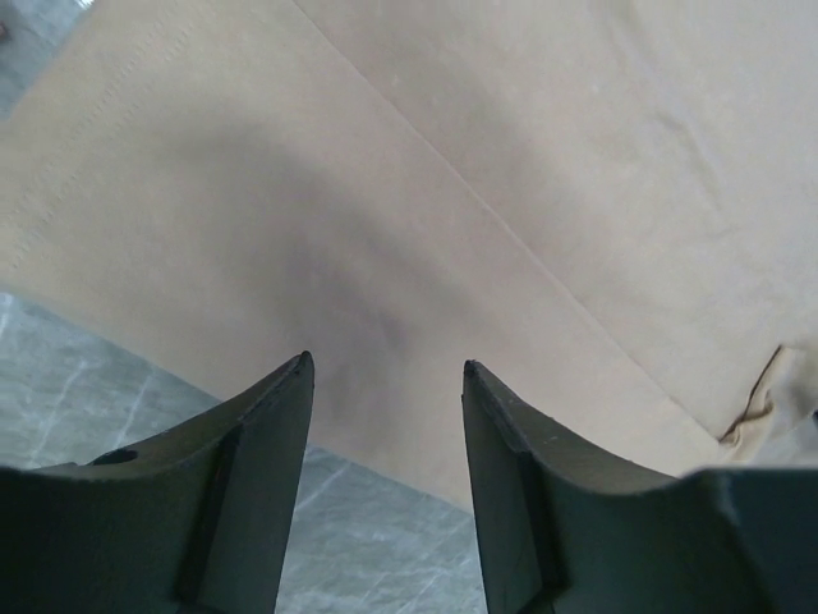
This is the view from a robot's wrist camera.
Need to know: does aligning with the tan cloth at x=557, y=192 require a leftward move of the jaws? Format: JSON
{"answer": false}

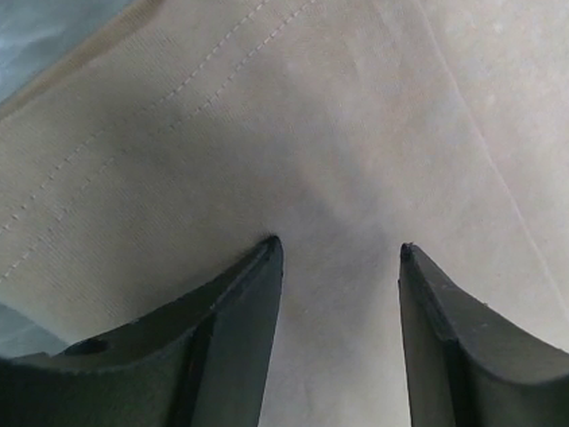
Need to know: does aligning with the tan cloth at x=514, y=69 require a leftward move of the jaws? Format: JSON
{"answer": false}

